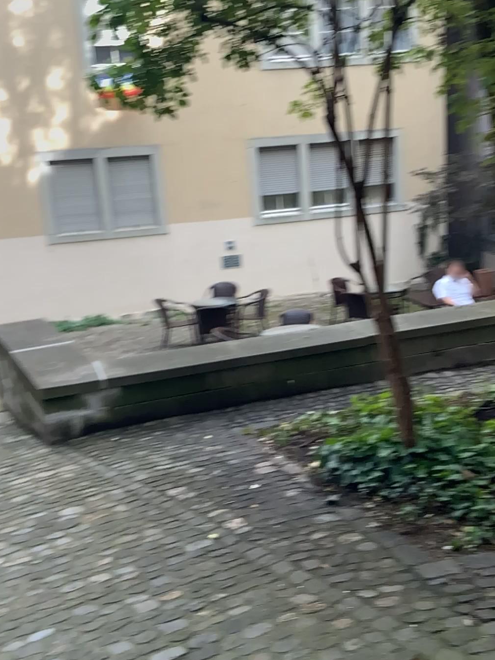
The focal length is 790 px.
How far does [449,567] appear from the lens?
3099mm

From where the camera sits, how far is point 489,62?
382 centimetres

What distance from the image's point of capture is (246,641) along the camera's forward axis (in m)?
2.72

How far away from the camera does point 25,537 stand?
3.86m

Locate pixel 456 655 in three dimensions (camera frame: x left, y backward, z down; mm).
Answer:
(-662, -2492, 1033)

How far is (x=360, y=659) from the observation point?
2533 millimetres

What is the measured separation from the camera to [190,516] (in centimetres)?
390

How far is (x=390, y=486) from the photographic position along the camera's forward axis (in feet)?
12.8

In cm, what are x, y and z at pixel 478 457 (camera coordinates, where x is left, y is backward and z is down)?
(-119, -400, 65)

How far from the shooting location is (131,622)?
2.92 meters

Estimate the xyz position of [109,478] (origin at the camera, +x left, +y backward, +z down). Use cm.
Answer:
(79, -458, 85)

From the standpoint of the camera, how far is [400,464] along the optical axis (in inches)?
157
